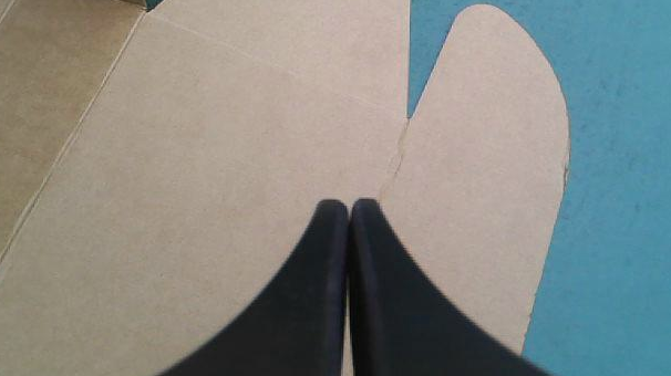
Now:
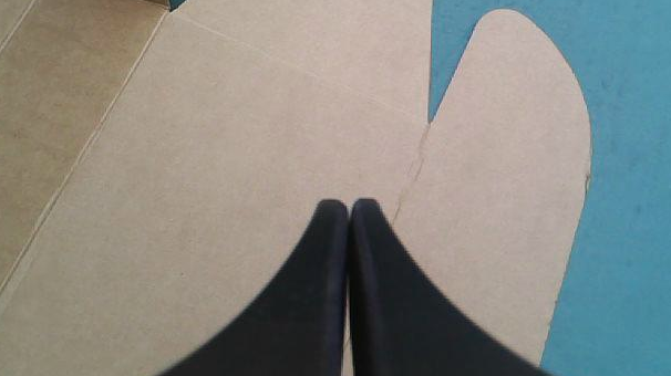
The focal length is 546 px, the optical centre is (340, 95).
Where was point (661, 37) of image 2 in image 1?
[661, 36]
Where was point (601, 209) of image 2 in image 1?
[600, 208]
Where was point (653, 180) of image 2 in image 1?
[653, 180]
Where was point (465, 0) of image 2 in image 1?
out of view
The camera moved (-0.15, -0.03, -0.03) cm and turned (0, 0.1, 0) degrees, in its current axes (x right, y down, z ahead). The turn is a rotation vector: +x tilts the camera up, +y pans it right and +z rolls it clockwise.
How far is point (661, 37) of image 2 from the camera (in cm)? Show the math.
In image 1: (661, 36)
Lens distortion: small
Without the rotation = (661, 36) rotated by (0, -0.1, 0) degrees = (660, 36)
Shift in x = 660 − 661 = -1 px, too small to triangulate
Depth by eye ≈ 36.3 cm
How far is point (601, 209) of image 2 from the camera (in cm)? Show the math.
In image 1: (600, 208)
Lens distortion: small
Without the rotation = (600, 208) rotated by (0, -0.1, 0) degrees = (599, 208)
Shift in x = 599 − 601 = -2 px, too small to triangulate
Depth by eye ≈ 32.6 cm
